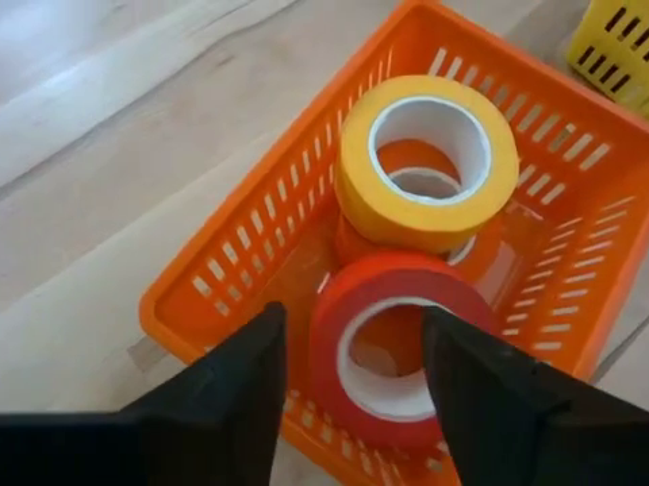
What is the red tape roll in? An orange basket.
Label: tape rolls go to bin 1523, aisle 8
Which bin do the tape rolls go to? The tape rolls go to bin 1523.
What is the depth value of the red tape roll located at (387, 339)? [millimeters] 150
how about the yellow tape roll located at (427, 162), is it farther than 80 millimetres from the camera yes
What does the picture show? A black gripper reaches over an orange plastic basket holding rolls of tape on a wood-look surface.
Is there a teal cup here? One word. No
